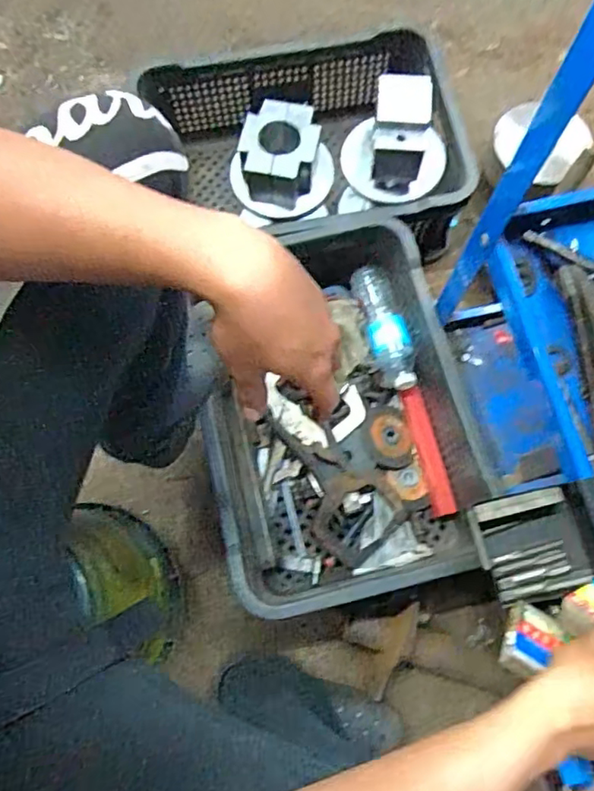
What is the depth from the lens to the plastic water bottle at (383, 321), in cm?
90.2
